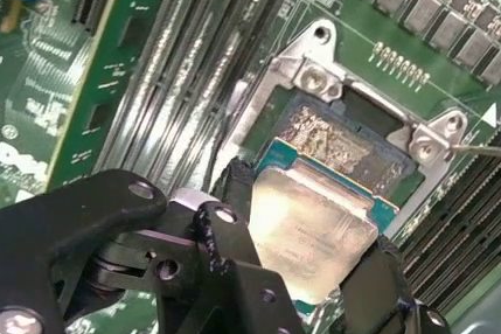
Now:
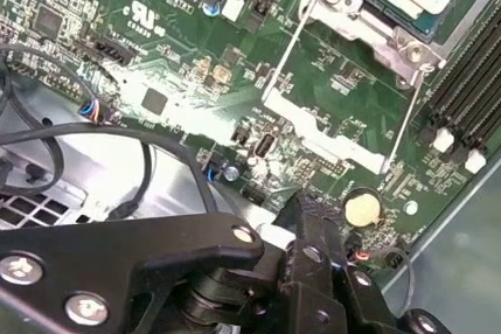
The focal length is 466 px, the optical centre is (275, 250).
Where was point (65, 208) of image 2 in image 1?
out of view
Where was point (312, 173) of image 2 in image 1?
out of view
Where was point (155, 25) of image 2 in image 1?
hidden
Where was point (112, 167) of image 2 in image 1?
out of view
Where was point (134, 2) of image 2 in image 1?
hidden
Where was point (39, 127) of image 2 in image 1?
out of view
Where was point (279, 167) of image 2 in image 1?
out of view
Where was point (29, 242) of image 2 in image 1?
on the gripper
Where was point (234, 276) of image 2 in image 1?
on the gripper
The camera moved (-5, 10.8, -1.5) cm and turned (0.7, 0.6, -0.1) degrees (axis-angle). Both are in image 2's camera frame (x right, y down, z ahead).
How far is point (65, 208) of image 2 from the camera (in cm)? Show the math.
In image 1: out of view, so can't triangulate
Depth by eye ≈ 26.7 cm
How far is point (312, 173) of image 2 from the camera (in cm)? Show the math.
In image 1: out of view, so can't triangulate
Depth by eye ≈ 24.9 cm
